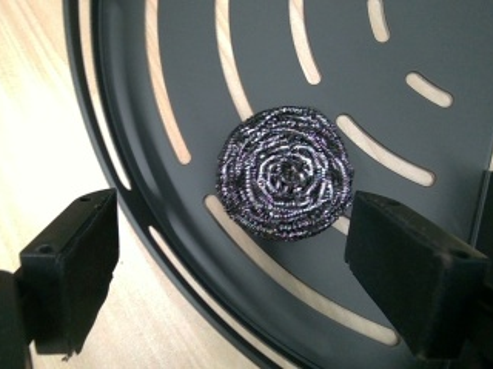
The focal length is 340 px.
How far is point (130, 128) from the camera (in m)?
0.18
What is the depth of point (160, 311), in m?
0.18
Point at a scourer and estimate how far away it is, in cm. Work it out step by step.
Pixel: (287, 174)
Edges: (217, 173), (352, 173)
Apparent size = 352 − 217 = 135 px
Actual size ≈ 5.5 cm
Depth = focal length × actual size / apparent size = 340 × 5.5 / 135 = 13.9 cm
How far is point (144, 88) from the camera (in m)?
0.19
